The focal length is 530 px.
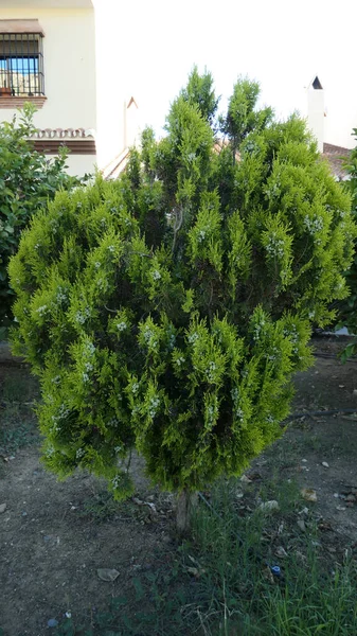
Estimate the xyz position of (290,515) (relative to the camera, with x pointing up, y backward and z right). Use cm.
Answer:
(-116, -313, 66)

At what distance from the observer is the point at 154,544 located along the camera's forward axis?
9.38ft

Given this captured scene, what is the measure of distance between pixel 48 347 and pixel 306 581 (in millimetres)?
1623

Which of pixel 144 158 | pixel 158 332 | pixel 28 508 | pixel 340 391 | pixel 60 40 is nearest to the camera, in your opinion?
pixel 158 332

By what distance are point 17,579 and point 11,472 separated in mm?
1225

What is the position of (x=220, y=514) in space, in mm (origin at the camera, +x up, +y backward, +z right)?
(-1089, -2955, 235)

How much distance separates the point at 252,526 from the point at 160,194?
1.75 m

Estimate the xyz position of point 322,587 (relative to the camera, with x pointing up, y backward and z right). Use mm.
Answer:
(-1235, -2443, 660)

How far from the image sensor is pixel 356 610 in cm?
216

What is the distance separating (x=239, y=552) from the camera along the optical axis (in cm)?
266

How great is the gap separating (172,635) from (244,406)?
102 centimetres

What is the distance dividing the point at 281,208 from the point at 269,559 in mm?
1753

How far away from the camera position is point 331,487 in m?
3.57

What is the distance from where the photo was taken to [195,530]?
2807 mm

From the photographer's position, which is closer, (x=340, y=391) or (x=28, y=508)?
(x=28, y=508)

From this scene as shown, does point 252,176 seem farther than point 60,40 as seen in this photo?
No

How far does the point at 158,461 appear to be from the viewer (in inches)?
93.4

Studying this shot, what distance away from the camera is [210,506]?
2.99m

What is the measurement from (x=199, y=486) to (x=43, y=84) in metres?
11.4

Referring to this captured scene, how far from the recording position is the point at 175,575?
255 centimetres

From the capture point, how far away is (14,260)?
2.61m

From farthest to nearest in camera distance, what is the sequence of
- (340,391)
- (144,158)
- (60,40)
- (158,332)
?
(60,40) → (340,391) → (144,158) → (158,332)

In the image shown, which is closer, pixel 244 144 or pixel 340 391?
pixel 244 144
